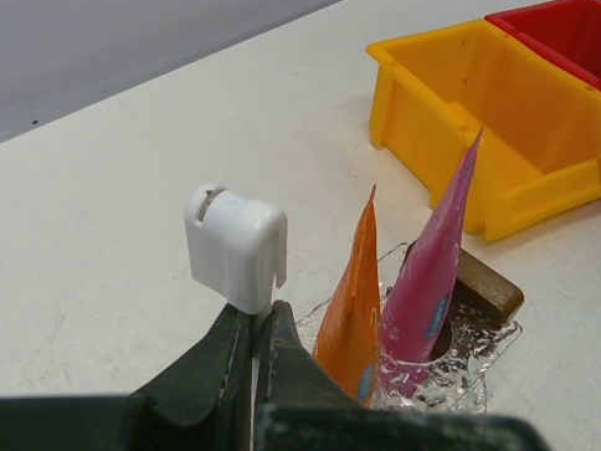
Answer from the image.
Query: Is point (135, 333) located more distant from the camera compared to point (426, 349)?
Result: Yes.
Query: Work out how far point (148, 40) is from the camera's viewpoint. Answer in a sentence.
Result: The camera's distance to point (148, 40) comes out to 532 millimetres.
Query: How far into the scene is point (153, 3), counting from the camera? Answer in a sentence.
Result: The distance between the lens and point (153, 3) is 512 millimetres.
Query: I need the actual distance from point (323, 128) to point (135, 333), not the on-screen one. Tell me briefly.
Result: Straight-line distance, point (323, 128) to point (135, 333): 254 millimetres.
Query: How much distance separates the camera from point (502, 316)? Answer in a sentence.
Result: Point (502, 316) lies at roughly 232 millimetres from the camera.
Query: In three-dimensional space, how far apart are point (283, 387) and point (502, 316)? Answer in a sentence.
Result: The estimated distance from point (502, 316) to point (283, 387) is 182 millimetres.
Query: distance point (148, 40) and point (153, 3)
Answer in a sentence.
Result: From point (148, 40) to point (153, 3) it is 38 millimetres.
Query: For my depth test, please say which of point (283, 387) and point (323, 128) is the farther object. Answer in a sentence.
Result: Seen from the camera, of point (283, 387) and point (323, 128) the further one is point (323, 128).
